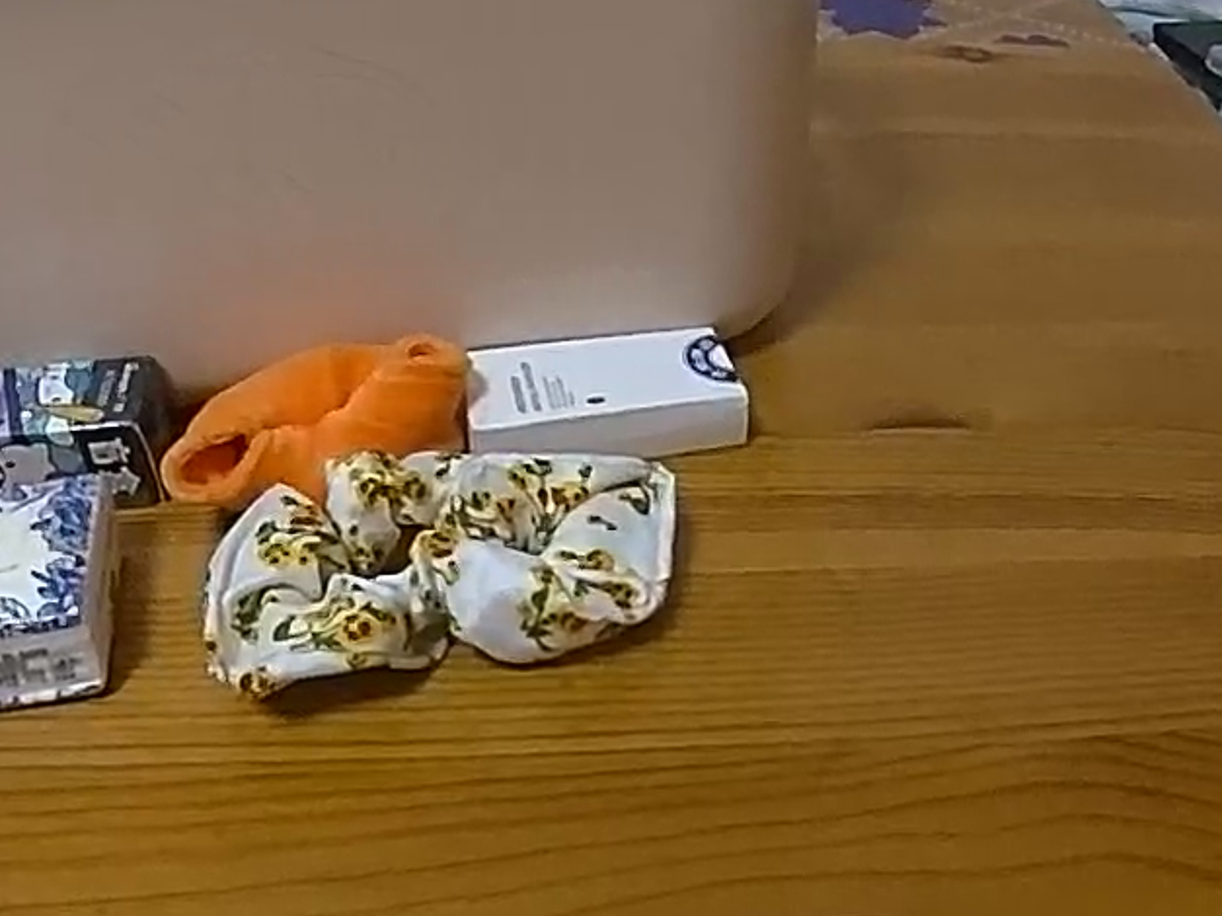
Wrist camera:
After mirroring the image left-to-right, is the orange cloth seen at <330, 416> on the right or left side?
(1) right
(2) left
1
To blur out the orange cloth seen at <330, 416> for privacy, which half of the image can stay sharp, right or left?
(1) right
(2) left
1
